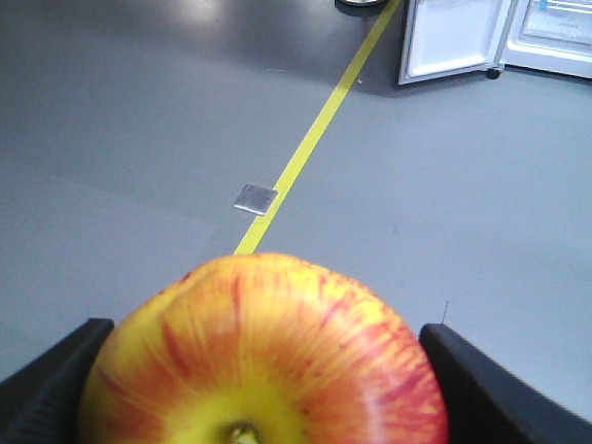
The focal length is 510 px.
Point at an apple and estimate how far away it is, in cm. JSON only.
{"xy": [265, 376], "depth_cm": 9.3}
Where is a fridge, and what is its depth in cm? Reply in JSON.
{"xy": [452, 36], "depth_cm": 175.3}
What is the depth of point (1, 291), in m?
1.542
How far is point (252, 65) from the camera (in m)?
2.146
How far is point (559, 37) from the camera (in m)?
1.821
